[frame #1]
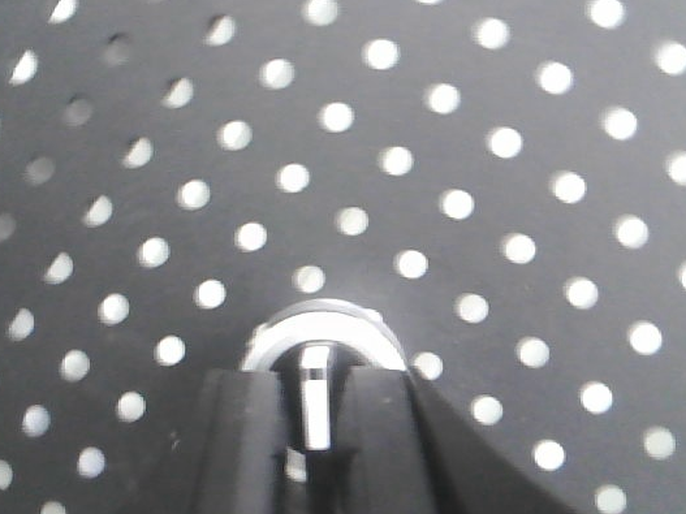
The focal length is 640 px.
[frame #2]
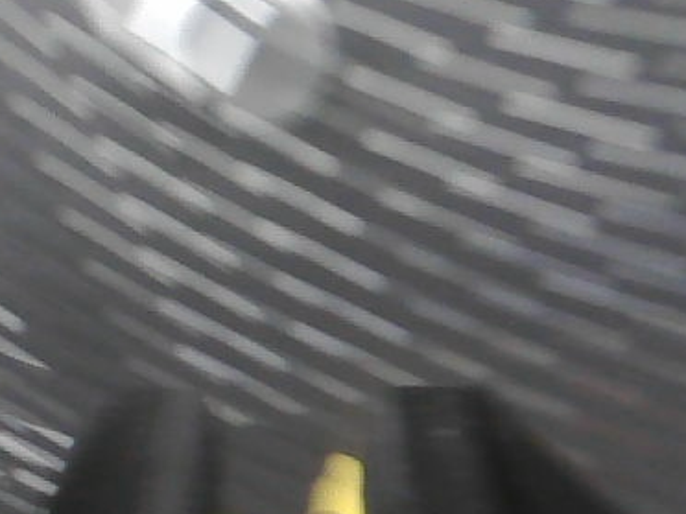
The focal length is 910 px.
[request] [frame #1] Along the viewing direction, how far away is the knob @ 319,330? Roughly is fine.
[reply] 13 cm
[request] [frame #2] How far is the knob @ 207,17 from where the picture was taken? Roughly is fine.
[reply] 17 cm
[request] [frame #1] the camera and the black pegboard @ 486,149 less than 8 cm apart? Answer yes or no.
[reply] no
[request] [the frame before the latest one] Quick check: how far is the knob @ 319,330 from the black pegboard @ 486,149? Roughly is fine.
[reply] 6 cm
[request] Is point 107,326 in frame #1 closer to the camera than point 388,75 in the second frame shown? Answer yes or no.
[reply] yes
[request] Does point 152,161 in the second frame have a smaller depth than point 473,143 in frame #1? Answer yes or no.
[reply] no
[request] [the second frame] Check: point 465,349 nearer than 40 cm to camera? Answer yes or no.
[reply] yes
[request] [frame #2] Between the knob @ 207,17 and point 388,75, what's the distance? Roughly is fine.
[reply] 4 cm
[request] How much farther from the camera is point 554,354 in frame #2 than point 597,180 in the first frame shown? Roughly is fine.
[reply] 6 cm
